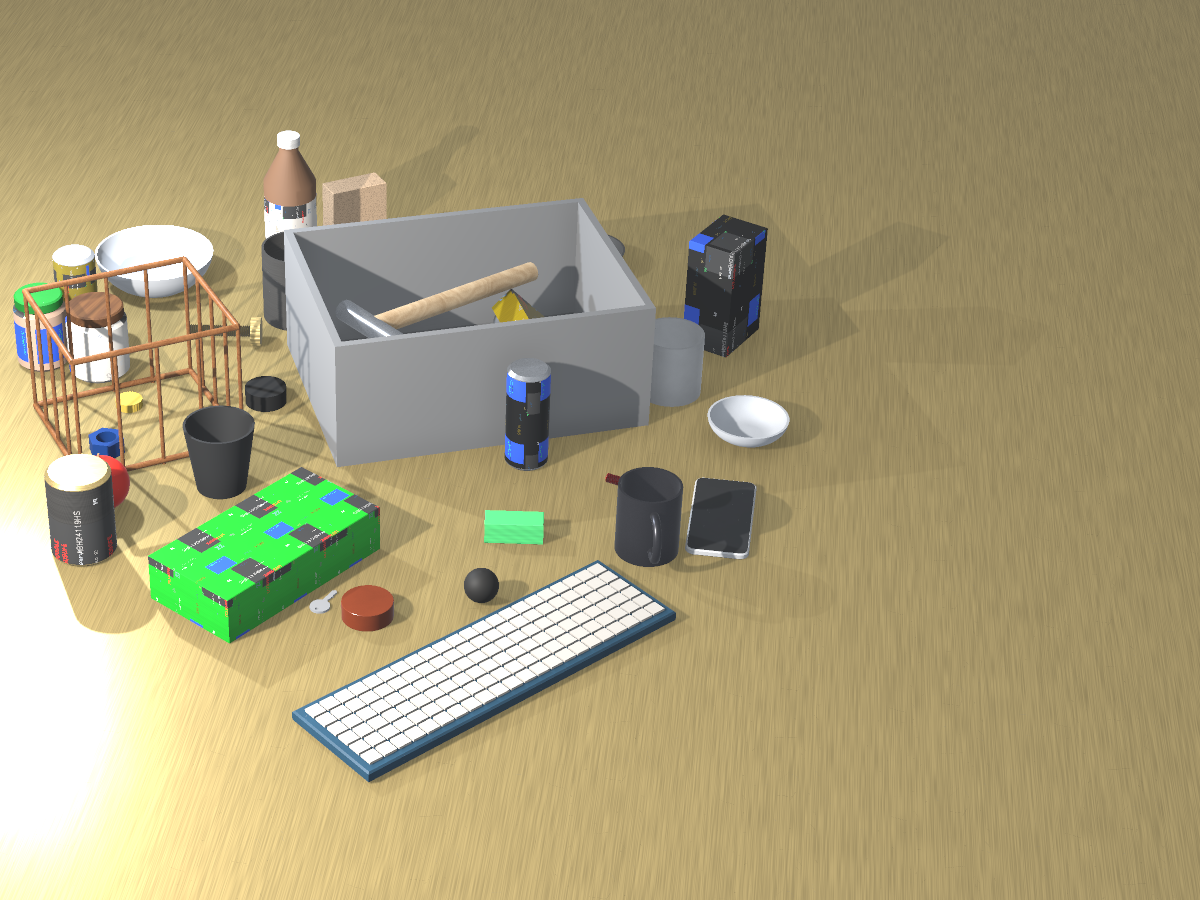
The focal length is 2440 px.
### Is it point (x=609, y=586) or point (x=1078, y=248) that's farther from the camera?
point (x=1078, y=248)

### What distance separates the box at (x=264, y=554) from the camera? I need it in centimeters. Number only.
271

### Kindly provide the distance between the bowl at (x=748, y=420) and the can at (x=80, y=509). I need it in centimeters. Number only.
86

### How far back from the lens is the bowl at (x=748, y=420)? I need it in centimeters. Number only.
309

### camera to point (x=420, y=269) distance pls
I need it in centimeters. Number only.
320

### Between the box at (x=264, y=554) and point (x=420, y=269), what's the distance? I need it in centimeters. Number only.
62

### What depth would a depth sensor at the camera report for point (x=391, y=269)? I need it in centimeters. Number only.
318

